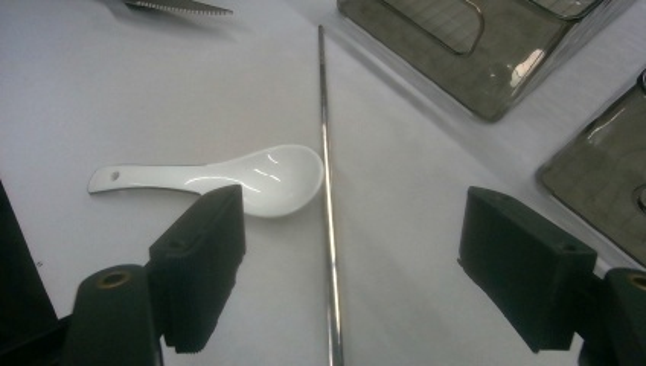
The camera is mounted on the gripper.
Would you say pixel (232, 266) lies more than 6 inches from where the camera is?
No
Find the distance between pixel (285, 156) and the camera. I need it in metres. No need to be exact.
0.18 metres
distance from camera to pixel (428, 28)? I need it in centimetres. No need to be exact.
20 centimetres
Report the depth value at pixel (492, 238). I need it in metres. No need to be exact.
0.08 metres
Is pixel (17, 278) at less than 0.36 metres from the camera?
Yes
